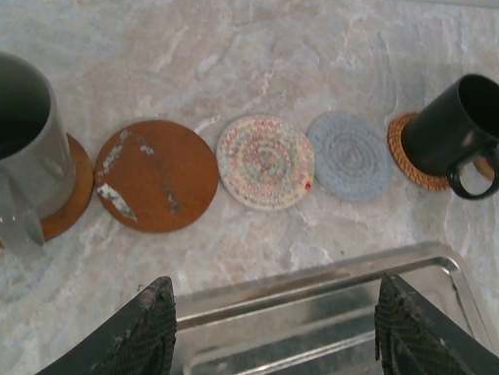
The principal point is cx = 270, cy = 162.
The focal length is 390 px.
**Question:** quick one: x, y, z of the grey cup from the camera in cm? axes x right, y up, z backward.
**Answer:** [-21.8, 1.3, -30.8]

